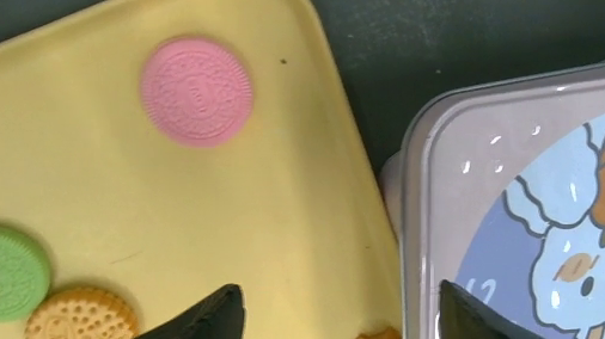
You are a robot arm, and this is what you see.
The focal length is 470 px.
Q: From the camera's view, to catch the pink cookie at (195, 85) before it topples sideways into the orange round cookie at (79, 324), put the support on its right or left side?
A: left
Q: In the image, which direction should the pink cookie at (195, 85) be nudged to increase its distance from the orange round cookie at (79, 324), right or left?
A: right
